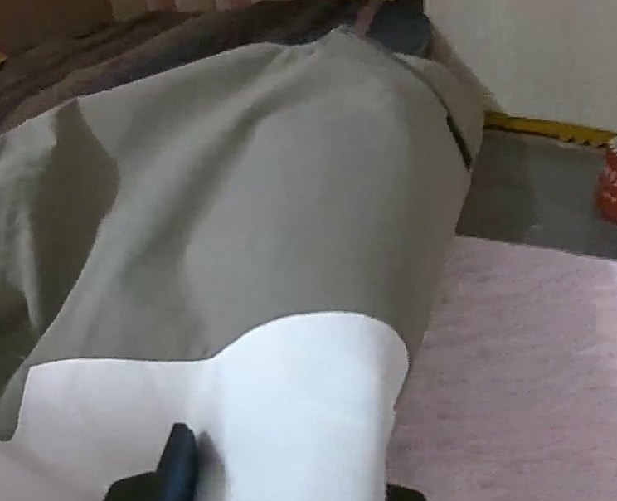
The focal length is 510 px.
What's the depth to the point at <55, 275>?
=> ~0.6 ft
Estimate the distance from the camera to the point at <507, 192>.
=> ~6.1 ft
So which is further, the point at <188, 35> or the point at <11, 314>?
=> the point at <188, 35>
how far apart the point at <11, 314> and the point at <478, 342>
=> ~0.8 ft
What distance separates the point at <465, 60> from the camera?
=> ~7.4 ft
Of the two, the point at <478, 342> and the point at <503, 172>, which is closest to the camera?
=> the point at <478, 342>
